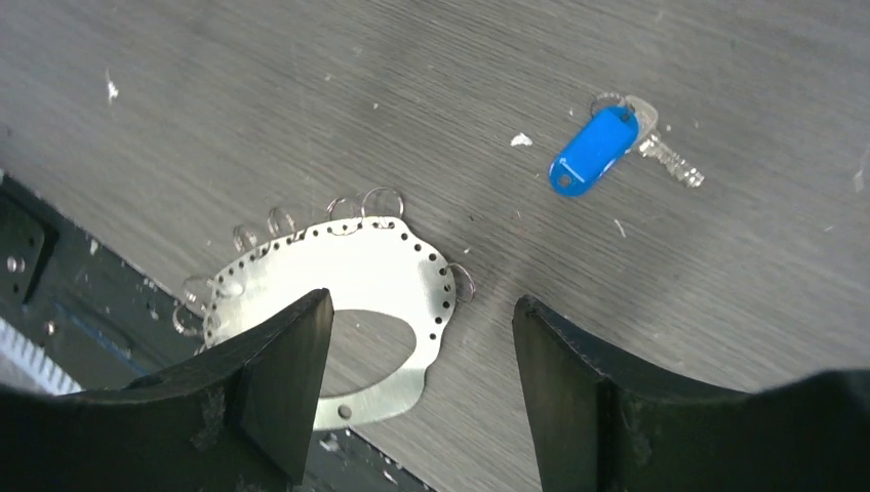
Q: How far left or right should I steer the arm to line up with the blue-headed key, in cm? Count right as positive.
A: 8.5
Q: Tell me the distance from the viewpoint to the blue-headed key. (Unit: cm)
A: 20.9
